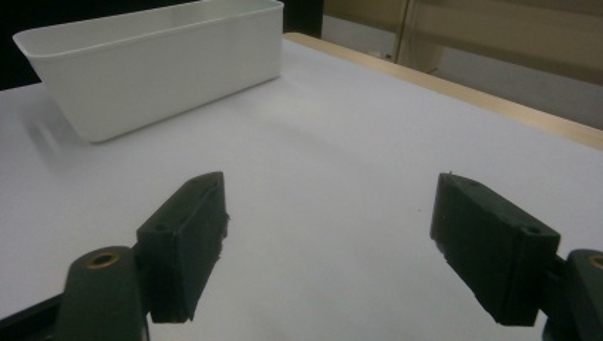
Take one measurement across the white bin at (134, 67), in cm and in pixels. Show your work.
True size ≈ 25.5 cm
Edges: (47, 88), (280, 49)
Apparent size = √((280 - 47)² + (88 - 49)²) = 236 px
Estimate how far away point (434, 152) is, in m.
0.307
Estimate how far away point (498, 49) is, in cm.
129.0
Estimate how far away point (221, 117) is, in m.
0.358
